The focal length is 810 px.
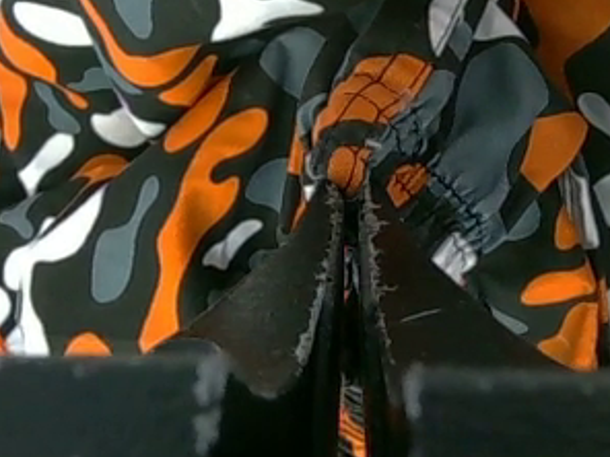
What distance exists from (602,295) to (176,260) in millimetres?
112

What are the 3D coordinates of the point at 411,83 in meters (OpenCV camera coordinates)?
(0.020, -0.029, 0.162)

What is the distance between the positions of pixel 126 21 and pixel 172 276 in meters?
0.07

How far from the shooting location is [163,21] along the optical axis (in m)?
0.18

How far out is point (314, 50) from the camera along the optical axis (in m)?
0.20

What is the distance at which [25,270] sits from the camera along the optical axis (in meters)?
0.27

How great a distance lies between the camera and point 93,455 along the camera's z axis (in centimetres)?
3.7

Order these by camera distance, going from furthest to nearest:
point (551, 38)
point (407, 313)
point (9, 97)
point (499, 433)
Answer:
1. point (9, 97)
2. point (551, 38)
3. point (407, 313)
4. point (499, 433)

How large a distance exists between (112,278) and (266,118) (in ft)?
0.22

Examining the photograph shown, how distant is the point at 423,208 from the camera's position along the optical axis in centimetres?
17.1

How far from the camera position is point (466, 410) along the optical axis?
1.65 inches

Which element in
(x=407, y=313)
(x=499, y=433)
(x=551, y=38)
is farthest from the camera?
(x=551, y=38)

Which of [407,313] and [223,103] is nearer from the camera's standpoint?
[407,313]

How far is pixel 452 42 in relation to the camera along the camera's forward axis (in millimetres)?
167

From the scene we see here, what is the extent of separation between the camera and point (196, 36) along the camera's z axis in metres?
0.18

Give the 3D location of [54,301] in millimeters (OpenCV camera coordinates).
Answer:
(-77, 22, 257)

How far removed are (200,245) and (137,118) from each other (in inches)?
1.60

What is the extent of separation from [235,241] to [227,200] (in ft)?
0.04

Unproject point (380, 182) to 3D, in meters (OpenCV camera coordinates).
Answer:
(0.014, -0.009, 0.159)

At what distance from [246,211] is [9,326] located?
110 millimetres

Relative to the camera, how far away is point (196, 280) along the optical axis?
8.99 inches

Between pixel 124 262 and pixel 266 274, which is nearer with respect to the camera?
pixel 266 274
